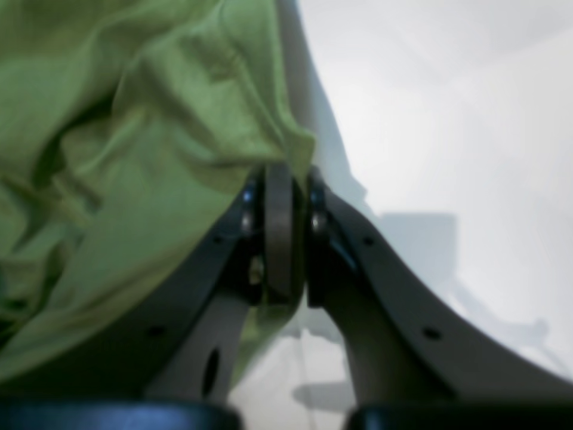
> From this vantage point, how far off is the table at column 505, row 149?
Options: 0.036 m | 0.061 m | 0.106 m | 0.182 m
0.182 m
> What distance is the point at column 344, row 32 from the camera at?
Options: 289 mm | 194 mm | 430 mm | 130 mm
194 mm
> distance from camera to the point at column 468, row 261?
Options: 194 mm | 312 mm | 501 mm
194 mm
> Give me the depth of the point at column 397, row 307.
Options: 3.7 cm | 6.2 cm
6.2 cm
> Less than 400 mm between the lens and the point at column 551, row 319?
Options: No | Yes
Yes
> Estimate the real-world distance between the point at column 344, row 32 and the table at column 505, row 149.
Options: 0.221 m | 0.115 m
0.115 m
